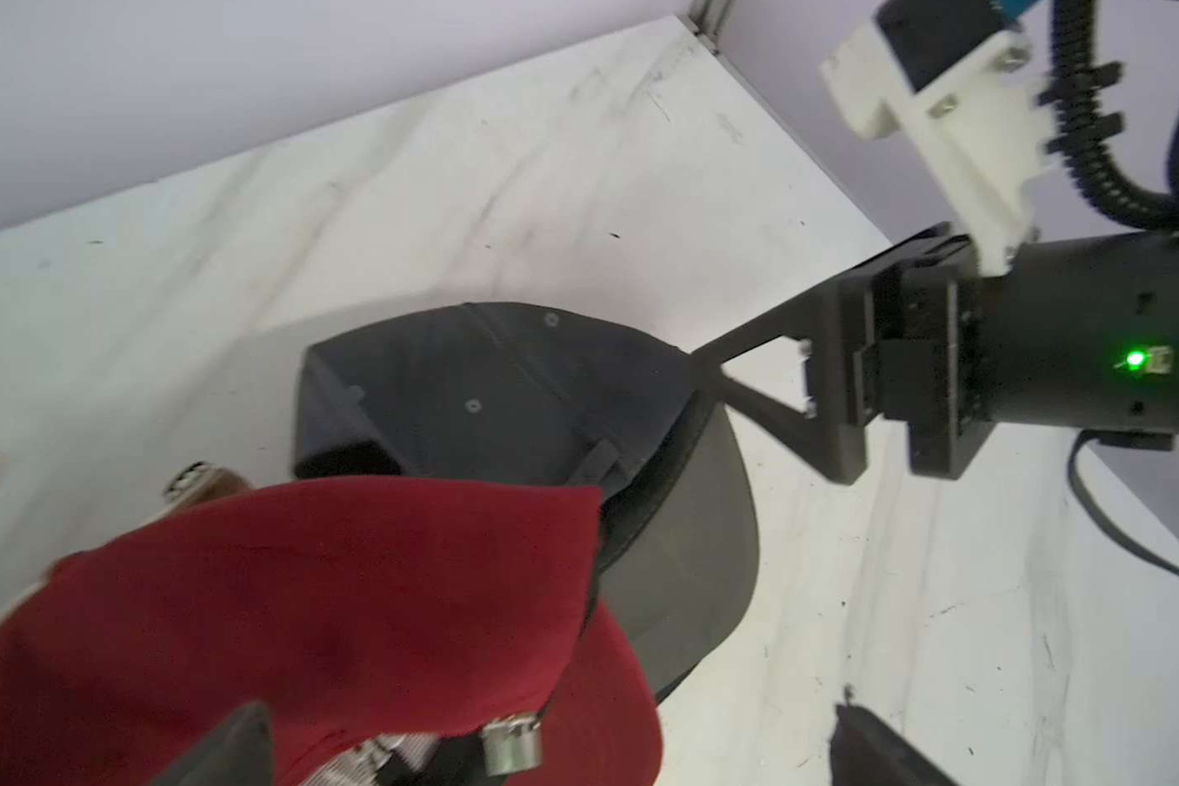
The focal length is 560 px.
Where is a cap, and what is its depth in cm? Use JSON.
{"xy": [483, 393], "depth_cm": 32.1}
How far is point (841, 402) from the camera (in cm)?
18.5
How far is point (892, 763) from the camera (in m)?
0.083
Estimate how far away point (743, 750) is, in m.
0.305
